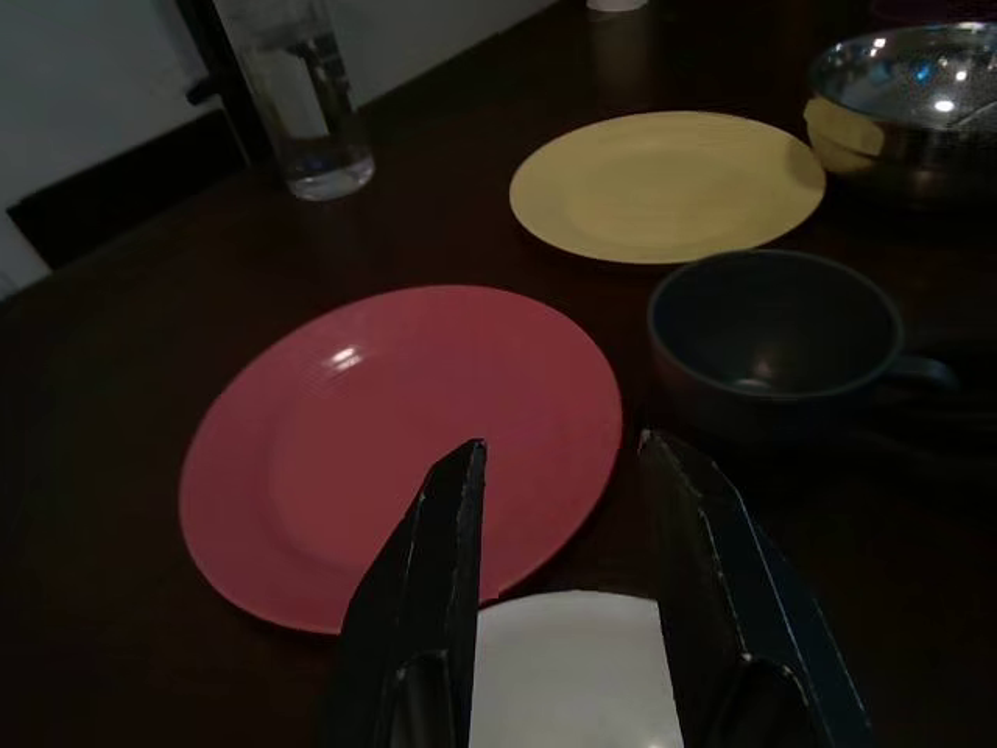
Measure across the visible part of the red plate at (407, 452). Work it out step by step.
Real size ≈ 19.4 cm
Opposite edges: (181, 502), (619, 407)
Size in the image = sqrt((619 - 181)^2 + (502 - 407)^2) = 448 px
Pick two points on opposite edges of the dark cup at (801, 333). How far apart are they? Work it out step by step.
Real size ≈ 9.0 cm
Opposite edges: (664, 381), (892, 302)
Size in the image = sqrt((892 - 664)^2 + (381 - 302)^2) = 241 px
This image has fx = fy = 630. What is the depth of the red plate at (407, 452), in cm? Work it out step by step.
Depth = focal length * real size / size in the image = 630 * 19.4 / 448 = 27.3 cm
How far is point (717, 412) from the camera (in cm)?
23.2
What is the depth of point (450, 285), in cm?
35.6
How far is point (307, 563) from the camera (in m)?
0.249
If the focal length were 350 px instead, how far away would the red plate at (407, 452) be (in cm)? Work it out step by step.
Depth = focal length * real size / size in the image = 350 * 19.4 / 448 = 15.2 cm
